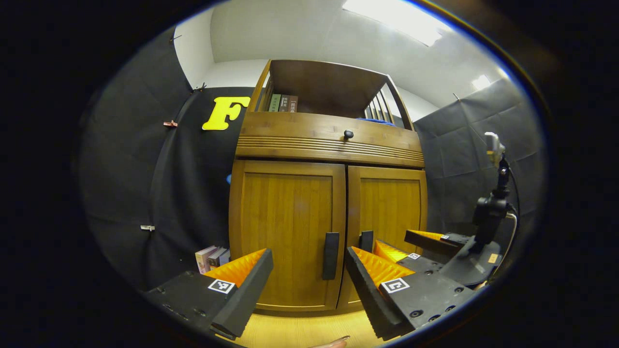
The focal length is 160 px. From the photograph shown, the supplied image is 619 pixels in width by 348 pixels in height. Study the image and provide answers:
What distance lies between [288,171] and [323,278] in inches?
11.87

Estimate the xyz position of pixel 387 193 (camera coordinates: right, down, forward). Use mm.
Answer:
(212, 55, 372)

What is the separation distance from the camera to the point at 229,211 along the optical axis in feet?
1.067

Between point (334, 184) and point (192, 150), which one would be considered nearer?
point (334, 184)

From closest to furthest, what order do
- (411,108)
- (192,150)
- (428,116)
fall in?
(192,150) → (428,116) → (411,108)

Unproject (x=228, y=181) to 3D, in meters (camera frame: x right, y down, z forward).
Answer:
(-0.449, 0.036, 0.785)

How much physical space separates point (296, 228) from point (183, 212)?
786 mm

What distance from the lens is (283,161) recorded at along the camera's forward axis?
1.211ft

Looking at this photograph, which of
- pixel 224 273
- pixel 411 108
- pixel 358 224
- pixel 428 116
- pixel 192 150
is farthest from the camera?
pixel 411 108

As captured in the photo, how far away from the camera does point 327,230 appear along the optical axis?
1.127 feet

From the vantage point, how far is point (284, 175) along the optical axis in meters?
0.361

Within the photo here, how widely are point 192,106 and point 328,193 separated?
1190 mm

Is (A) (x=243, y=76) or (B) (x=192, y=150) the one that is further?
(A) (x=243, y=76)

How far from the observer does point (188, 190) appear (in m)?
0.704

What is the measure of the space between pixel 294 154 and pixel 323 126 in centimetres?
12.5

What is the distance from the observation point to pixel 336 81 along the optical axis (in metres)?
0.653

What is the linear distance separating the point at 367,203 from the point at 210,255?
575mm

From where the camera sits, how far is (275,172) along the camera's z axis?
358mm

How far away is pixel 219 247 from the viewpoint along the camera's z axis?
543 mm

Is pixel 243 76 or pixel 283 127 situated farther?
pixel 243 76

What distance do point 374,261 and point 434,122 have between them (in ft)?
4.815

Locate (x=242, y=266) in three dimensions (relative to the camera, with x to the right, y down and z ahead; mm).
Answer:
(-55, 86, 99)

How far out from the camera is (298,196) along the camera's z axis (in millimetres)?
355
